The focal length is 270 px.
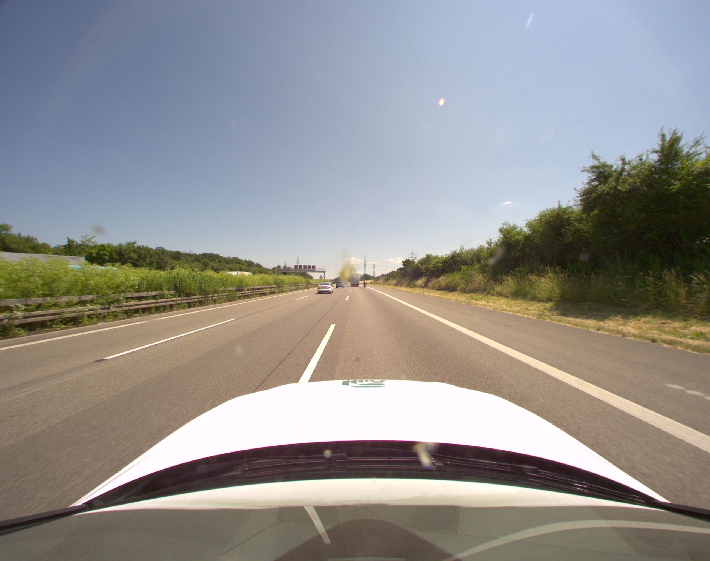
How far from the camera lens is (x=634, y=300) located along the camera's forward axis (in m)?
9.76

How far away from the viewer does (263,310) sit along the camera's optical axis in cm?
1509

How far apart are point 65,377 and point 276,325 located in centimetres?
545

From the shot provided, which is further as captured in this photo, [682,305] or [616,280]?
[616,280]

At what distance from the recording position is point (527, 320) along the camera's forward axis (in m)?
9.47

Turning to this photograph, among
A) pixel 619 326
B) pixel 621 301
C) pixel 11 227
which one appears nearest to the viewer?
pixel 619 326

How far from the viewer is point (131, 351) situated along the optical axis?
6289 mm

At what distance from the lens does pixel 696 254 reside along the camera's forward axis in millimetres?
10429

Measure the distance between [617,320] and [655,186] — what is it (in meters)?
6.07

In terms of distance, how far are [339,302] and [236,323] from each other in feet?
30.7

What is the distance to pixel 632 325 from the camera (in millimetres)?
8631

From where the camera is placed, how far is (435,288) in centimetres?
3334

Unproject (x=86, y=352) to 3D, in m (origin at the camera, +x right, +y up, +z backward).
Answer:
(-6.54, -1.73, -6.35)

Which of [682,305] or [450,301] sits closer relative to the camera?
[682,305]

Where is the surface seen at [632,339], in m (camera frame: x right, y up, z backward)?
(6.66, -1.45, -6.48)

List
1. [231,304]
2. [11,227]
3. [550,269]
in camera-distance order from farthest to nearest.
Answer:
1. [11,227]
2. [231,304]
3. [550,269]

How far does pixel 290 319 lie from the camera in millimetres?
10767

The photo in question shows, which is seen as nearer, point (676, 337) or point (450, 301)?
point (676, 337)

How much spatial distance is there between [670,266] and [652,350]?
8350 millimetres

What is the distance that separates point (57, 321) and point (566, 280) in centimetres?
2229

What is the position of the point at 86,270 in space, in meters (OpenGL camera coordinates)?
(-10.68, 0.33, -10.39)

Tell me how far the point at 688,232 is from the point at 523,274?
8118 millimetres

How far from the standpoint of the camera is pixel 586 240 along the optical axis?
13999 millimetres
